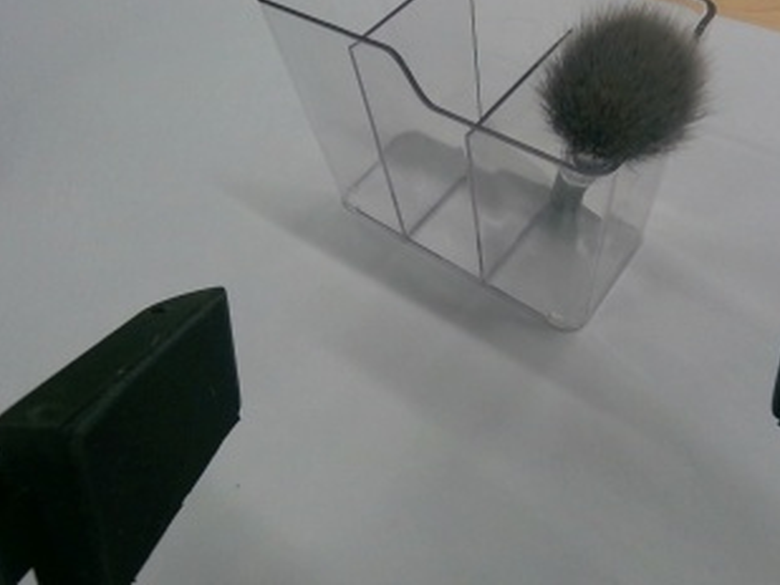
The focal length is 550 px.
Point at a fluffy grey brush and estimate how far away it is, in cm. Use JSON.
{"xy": [619, 89], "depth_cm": 9.3}
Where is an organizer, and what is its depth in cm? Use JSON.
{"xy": [412, 36], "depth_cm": 18.2}
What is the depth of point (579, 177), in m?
0.14
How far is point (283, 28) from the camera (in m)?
0.17
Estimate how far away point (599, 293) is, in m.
0.20
